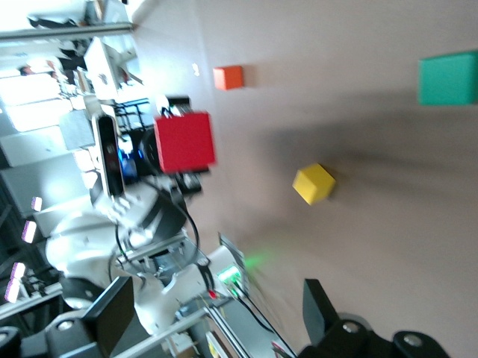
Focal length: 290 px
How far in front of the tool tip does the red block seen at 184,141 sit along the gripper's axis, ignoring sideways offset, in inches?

2.4 in

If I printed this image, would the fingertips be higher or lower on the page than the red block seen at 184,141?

lower

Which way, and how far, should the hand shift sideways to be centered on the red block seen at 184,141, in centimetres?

left 3.0 cm

